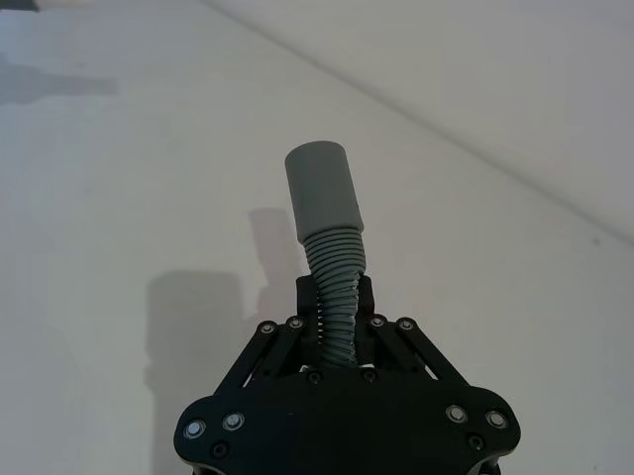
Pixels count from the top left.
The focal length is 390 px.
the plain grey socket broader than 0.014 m yep
